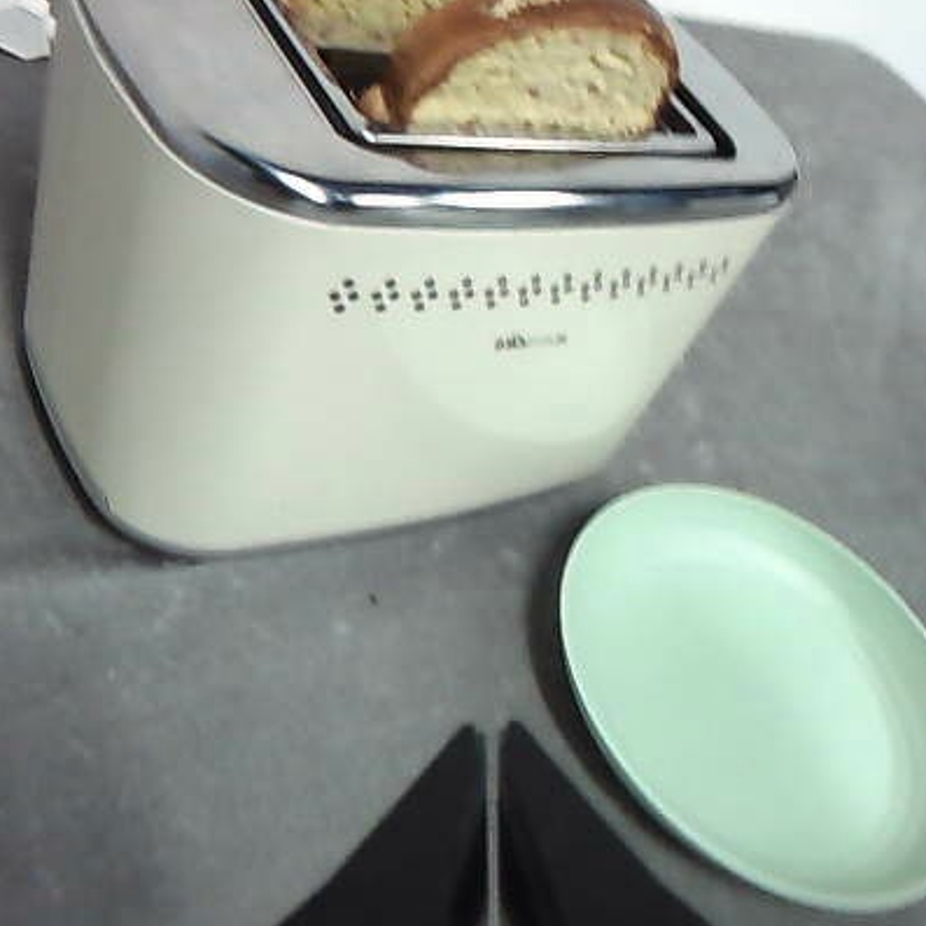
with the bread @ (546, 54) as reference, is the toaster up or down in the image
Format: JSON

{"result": "down"}

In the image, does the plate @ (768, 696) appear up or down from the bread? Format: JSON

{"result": "down"}

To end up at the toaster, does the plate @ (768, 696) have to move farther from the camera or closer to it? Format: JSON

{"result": "closer"}

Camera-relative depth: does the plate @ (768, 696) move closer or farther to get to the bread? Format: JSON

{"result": "closer"}

